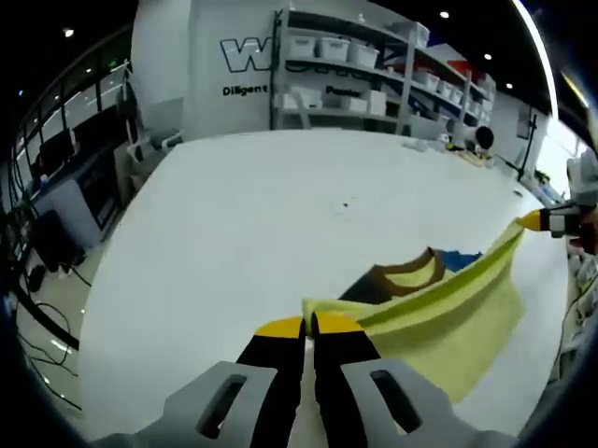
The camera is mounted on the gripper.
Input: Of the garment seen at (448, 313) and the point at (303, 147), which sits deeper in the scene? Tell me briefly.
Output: I think the point at (303, 147).
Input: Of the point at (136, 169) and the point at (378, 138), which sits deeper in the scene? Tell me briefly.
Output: I think the point at (136, 169).
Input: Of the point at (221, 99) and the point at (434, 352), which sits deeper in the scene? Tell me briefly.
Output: I think the point at (221, 99).
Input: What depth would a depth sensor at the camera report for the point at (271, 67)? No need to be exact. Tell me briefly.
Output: Estimated at 1765 mm.
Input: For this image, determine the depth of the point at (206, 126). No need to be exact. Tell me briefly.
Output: 1966 mm, roughly.
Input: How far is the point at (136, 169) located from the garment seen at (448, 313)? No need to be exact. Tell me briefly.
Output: Roughly 2083 mm in a straight line.
